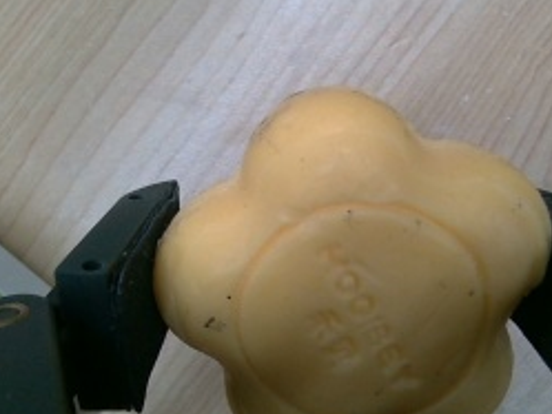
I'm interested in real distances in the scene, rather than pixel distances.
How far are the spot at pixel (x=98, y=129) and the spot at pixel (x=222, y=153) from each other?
3.9 cm.
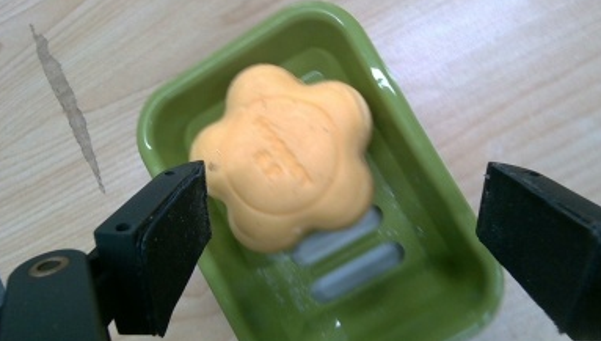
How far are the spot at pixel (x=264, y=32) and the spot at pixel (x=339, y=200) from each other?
6.6 cm.
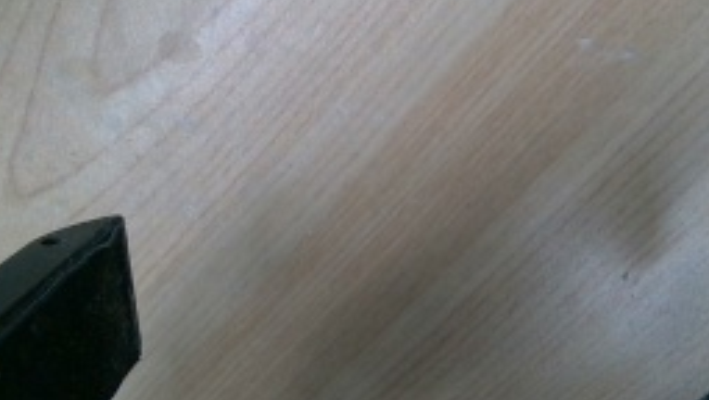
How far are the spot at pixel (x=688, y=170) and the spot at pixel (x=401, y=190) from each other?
5.2 cm.
